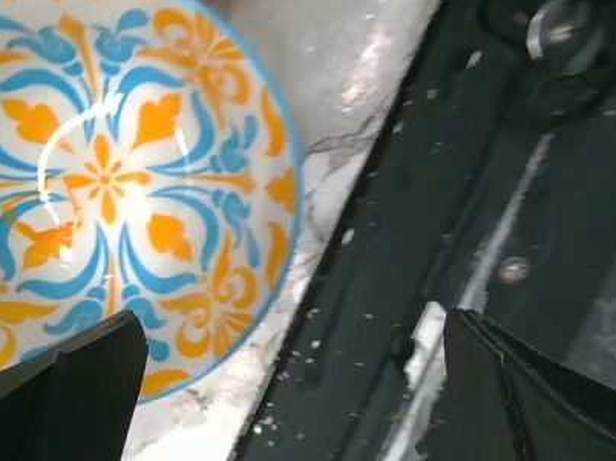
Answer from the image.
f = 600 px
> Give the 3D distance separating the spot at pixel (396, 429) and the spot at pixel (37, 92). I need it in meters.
Approx. 0.198 metres.
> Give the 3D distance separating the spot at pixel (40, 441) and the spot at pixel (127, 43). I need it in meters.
Approx. 0.123 metres.
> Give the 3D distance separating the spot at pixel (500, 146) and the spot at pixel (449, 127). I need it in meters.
Approx. 0.023 metres.
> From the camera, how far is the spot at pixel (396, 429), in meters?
Approx. 0.268 metres.
